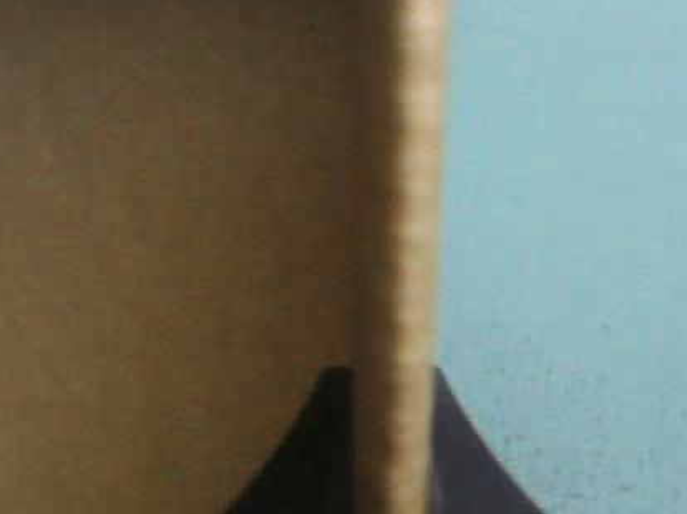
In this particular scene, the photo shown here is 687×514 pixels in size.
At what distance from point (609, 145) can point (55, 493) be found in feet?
1.040

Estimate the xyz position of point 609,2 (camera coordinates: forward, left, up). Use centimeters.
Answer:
(45.1, -15.0, 14.3)

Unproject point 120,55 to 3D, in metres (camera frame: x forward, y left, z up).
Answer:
(0.171, 0.046, 0.042)

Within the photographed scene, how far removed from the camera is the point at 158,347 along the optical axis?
0.184 metres

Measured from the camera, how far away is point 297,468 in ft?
0.297

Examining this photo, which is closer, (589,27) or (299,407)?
(299,407)

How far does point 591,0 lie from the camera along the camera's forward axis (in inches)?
17.79

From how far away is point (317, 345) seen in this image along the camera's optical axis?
0.584 feet

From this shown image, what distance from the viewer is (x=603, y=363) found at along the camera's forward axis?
1.209 feet

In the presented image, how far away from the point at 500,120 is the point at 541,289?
0.095 m

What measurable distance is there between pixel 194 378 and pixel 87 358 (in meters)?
0.025

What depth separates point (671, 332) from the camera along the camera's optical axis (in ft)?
1.224

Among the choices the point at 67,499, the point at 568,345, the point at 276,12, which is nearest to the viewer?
the point at 276,12

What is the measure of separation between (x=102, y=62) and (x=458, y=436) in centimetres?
11.6

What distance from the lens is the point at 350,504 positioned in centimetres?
8.4

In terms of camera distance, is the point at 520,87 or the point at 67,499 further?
the point at 520,87

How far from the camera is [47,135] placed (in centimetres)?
17.7

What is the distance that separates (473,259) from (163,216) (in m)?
0.236

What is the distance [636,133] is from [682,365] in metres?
0.122

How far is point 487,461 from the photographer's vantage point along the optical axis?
9.3 centimetres

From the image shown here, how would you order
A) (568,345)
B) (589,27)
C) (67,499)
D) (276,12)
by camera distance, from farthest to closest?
(589,27) > (568,345) > (67,499) > (276,12)

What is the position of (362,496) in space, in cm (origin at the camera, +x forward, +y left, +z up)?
(8.1, -0.2, -2.3)

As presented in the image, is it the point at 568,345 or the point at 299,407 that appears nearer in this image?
the point at 299,407
